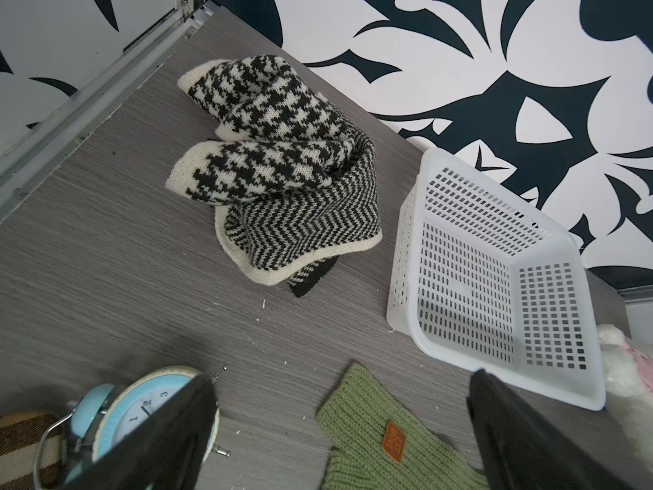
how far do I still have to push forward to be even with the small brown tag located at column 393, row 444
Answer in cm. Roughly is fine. 13 centimeters
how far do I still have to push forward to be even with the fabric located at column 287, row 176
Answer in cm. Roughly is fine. 18 centimeters
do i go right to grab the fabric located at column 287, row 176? No
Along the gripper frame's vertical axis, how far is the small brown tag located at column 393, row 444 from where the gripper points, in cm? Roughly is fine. Down 27 centimeters
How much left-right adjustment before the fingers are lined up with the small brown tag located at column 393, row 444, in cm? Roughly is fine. Right 7 centimeters
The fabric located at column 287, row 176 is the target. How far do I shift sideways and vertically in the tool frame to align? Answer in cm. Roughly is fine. Left 4 centimeters / up 2 centimeters
